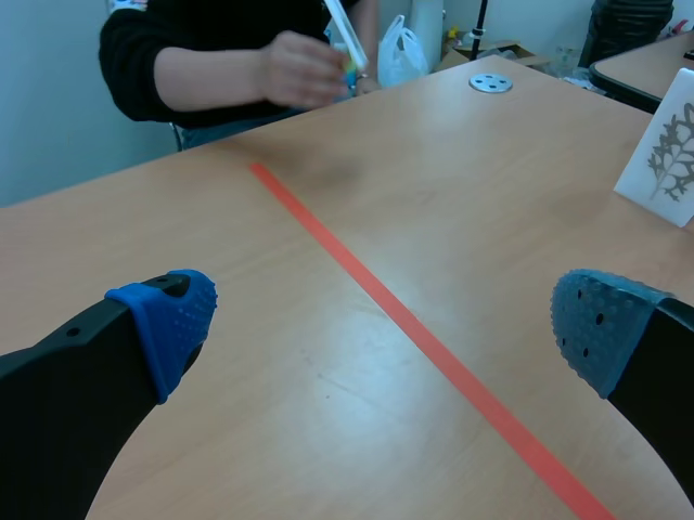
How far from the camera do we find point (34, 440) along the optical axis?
61 mm

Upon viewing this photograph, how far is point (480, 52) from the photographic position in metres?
2.509

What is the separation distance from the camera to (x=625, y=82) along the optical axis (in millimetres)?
760

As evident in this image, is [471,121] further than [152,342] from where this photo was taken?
Yes

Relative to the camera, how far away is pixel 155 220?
1.704ft

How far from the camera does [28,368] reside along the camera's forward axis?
0.198ft

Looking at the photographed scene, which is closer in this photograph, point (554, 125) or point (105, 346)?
point (105, 346)

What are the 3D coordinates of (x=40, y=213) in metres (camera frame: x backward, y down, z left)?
(-0.536, -0.071, 0.395)

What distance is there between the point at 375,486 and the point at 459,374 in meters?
0.116

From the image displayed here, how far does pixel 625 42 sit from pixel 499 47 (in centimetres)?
75.2

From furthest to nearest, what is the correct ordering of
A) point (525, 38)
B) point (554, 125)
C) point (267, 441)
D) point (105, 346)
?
point (525, 38) > point (554, 125) > point (267, 441) > point (105, 346)

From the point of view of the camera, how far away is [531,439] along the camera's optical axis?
0.323 meters

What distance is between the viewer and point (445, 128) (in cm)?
66.9

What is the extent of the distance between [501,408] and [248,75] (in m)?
0.474

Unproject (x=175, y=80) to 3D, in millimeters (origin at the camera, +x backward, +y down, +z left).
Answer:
(-570, -255, 238)

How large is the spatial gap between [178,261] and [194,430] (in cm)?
20.3

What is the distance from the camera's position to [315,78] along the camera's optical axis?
49.1 centimetres

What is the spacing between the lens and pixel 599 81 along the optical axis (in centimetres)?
79.7

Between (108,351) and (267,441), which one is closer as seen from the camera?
(108,351)

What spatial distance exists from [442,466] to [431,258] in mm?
219

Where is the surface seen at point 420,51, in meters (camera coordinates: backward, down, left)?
(-2.149, -1.109, -0.349)

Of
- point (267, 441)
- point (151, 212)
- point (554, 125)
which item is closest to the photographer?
point (267, 441)

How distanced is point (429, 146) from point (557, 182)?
0.184 metres
